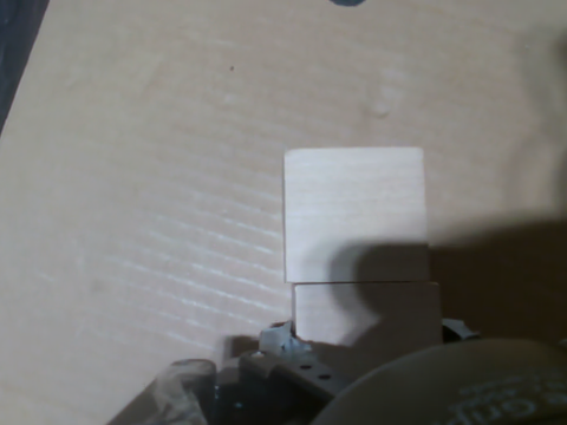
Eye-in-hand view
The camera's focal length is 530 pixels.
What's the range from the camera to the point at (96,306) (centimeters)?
Around 23.4 cm.
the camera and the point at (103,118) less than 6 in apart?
no
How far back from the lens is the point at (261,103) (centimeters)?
I'd say 24.7 cm.
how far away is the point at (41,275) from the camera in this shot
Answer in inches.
The point at (41,275) sits about 9.3 in away.
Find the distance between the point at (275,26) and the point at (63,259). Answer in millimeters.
It's about 145 mm.
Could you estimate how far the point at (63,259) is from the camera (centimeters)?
The camera is 23.7 cm from the point at (63,259).
